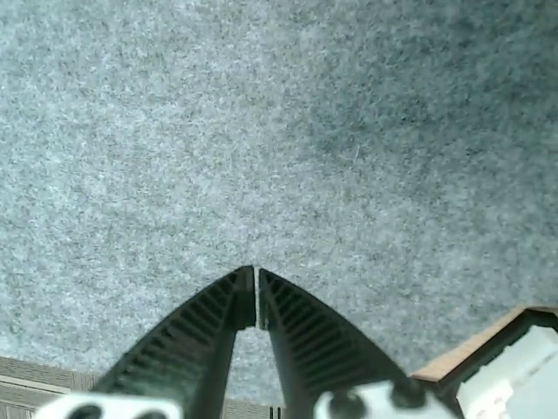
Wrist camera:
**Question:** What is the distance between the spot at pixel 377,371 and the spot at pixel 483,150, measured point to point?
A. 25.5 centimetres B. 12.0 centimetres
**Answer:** B

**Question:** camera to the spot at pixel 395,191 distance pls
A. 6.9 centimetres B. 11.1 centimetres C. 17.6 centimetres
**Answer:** C

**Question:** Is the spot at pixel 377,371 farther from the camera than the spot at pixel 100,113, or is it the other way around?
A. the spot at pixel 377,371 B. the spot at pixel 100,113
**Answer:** B

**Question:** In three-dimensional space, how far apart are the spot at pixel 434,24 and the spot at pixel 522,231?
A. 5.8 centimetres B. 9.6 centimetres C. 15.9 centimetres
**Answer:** B

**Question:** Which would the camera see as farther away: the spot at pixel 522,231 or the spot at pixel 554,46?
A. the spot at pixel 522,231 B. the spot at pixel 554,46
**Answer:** A

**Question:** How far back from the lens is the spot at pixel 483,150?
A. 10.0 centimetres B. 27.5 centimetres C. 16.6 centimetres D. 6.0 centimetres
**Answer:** C

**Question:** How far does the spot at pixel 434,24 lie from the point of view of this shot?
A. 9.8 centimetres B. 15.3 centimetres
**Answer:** B

